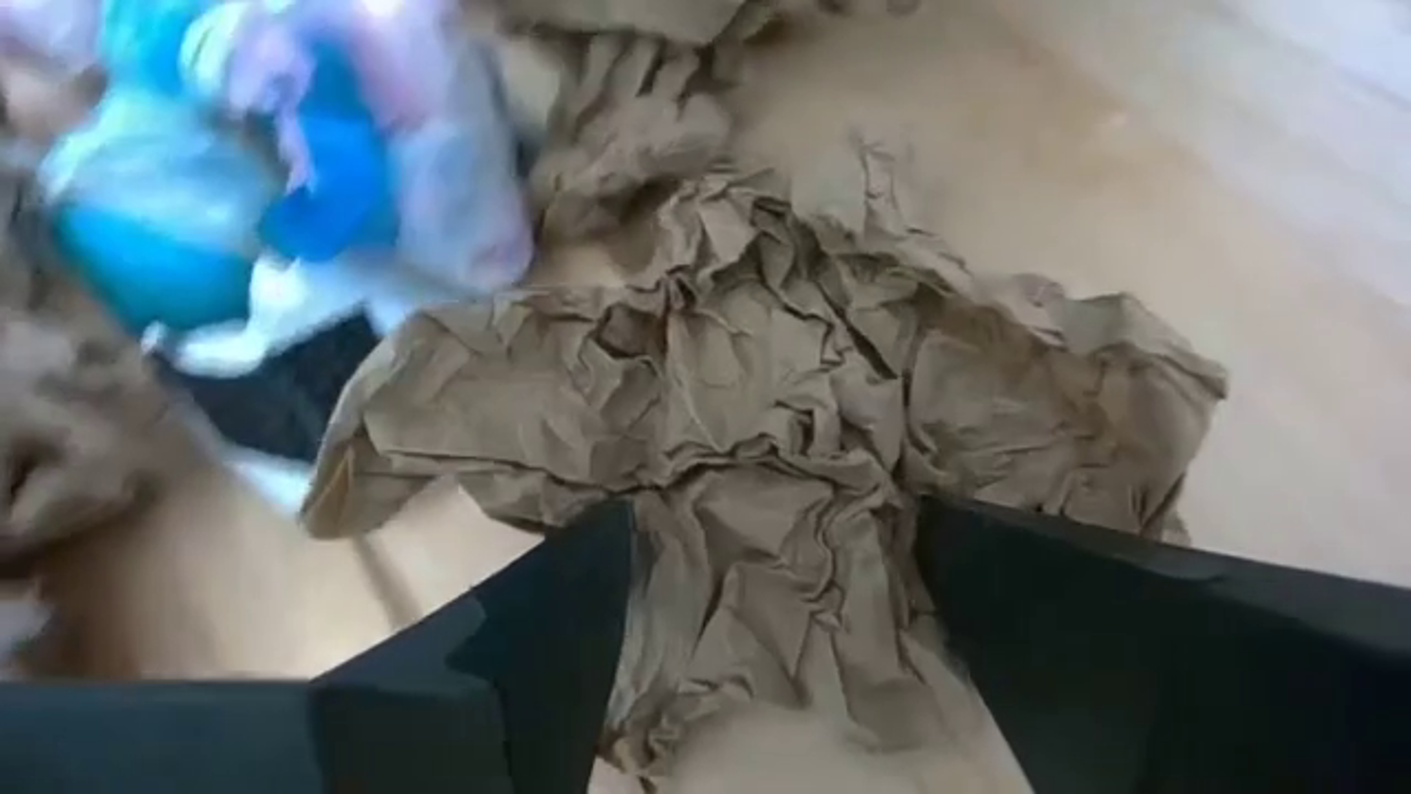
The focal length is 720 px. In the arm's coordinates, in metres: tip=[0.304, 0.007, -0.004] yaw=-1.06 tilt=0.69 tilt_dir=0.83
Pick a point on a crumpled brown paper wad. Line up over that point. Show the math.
Crumpled brown paper wad: at (759, 431)
Where the gripper would land: (778, 522)
Offset right in the picture: about -0.002 m
Offset up in the picture: about 0.014 m
Picture right, in the arm's axes = (cos(yaw), sin(yaw)) = (cos(-1.06), sin(-1.06)) = (0.489, -0.872)
Picture up, in the arm's axes = (-sin(yaw), cos(yaw)) = (0.872, 0.489)
Move = offset right * picture right + offset up * picture up = -0.002 * (0.489, -0.872) + 0.014 * (0.872, 0.489) = (0.011, 0.009) m
Target = tip + move = (0.304, 0.007) + (0.011, 0.009) = (0.315, 0.016) m
Distance to move = sqrt(0.011^2 + 0.009^2) = 0.014 m
Lined up before moving (within 0.02 m)? 0.014 < 0.02, so yes
